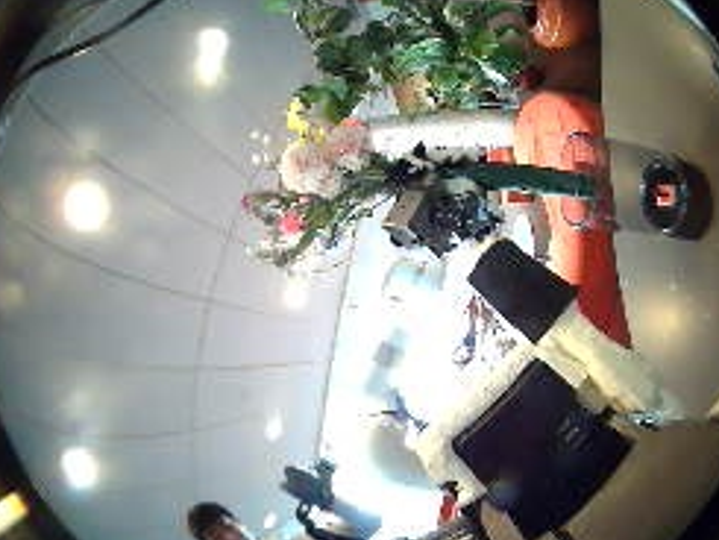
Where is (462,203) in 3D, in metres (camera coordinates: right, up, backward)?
(0.123, 0.080, -0.243)

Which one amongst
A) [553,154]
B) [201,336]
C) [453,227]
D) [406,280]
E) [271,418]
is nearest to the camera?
[453,227]

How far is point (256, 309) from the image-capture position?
2.149 m

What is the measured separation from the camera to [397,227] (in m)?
0.211

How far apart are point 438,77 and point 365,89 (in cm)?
77.1

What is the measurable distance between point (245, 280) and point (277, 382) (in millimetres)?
1262

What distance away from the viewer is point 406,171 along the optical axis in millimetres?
264

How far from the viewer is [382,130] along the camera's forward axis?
2818 millimetres

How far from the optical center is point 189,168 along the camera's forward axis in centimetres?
143.2

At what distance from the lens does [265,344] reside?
2233mm

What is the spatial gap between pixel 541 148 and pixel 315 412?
13.428 ft

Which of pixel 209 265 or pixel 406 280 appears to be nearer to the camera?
pixel 406 280

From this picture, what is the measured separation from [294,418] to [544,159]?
383.8 cm

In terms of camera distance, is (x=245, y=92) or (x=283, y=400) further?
(x=283, y=400)

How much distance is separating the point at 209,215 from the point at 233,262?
473mm

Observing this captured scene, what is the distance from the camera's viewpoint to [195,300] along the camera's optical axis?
5.104 feet

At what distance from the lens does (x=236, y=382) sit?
186.5 centimetres

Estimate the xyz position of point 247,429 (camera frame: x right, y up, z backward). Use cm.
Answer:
(-120.5, -169.6, -189.8)

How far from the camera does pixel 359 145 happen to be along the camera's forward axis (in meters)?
0.274

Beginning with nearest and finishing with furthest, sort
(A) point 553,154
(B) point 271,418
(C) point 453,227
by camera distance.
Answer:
(C) point 453,227 → (A) point 553,154 → (B) point 271,418

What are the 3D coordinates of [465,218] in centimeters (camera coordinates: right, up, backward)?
(13.0, 6.3, -25.1)

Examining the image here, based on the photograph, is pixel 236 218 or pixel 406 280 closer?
pixel 406 280

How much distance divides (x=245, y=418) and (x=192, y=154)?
8.270 feet
